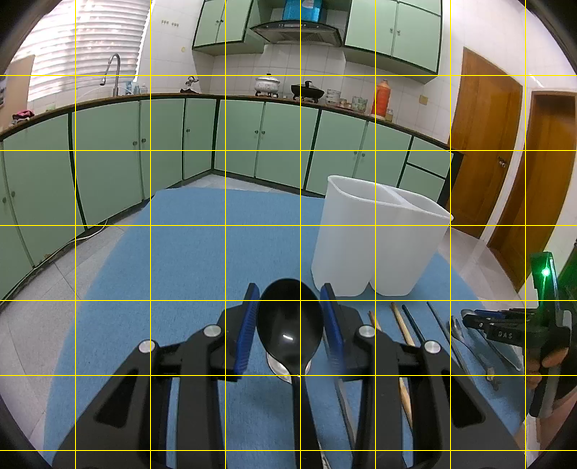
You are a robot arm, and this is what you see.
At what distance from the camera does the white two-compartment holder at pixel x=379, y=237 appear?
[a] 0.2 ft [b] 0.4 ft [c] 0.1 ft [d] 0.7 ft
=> d
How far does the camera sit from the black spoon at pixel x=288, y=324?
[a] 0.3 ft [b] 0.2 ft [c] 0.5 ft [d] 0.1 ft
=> a
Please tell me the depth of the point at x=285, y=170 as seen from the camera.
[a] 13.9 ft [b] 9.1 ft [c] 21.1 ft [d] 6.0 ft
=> d
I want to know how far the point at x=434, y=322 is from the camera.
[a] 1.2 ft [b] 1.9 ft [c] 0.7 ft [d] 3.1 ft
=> c
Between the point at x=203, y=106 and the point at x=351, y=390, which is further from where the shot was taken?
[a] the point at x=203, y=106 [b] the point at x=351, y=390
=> a
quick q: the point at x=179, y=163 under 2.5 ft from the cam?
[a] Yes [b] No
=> b
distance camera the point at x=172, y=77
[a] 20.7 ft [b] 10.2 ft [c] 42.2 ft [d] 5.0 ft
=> d
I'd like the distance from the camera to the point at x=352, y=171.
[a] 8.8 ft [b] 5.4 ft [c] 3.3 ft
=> b
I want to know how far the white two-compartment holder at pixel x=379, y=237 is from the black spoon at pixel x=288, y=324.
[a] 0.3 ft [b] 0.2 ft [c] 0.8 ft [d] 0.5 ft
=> d
